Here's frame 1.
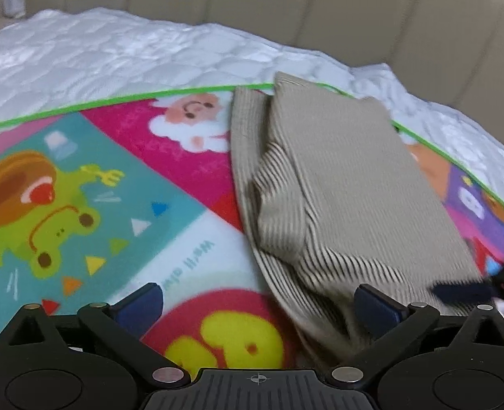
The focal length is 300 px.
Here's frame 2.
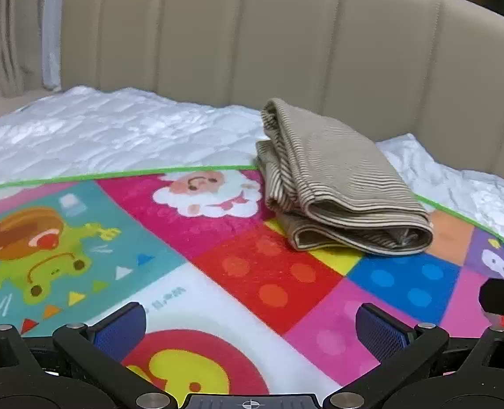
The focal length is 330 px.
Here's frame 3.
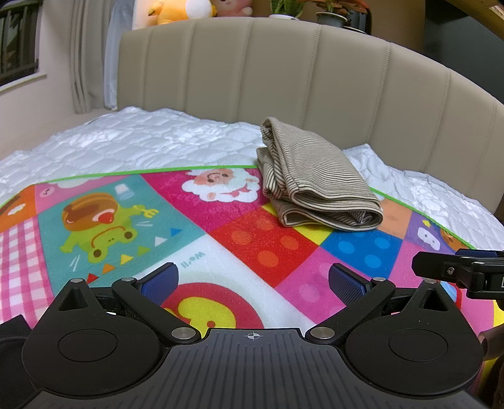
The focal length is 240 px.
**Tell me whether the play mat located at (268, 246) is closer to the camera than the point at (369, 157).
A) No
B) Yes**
B) Yes

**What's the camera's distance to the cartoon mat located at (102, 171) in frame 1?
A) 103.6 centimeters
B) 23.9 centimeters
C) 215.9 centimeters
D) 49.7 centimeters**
B) 23.9 centimeters

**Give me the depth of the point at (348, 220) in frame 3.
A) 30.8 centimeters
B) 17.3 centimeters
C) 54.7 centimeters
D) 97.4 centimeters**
A) 30.8 centimeters

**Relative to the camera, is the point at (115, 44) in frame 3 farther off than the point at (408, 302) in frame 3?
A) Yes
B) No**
A) Yes

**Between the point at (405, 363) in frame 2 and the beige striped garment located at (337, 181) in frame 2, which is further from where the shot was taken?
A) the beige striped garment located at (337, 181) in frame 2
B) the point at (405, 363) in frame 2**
A) the beige striped garment located at (337, 181) in frame 2

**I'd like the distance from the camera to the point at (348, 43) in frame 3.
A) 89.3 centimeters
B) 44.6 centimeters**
B) 44.6 centimeters

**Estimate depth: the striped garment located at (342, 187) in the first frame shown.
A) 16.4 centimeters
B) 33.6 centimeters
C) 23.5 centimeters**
C) 23.5 centimeters

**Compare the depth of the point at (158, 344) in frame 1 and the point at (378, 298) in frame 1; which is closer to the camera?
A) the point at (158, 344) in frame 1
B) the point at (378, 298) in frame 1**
B) the point at (378, 298) in frame 1

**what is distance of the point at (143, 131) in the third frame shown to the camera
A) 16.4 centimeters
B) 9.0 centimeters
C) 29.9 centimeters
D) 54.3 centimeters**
D) 54.3 centimeters

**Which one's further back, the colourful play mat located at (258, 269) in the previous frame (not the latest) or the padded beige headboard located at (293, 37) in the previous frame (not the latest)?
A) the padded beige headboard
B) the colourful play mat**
A) the padded beige headboard

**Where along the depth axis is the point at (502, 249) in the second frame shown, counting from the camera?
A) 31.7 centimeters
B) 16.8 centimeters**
A) 31.7 centimeters

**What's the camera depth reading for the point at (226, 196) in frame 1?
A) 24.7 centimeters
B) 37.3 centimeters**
A) 24.7 centimeters

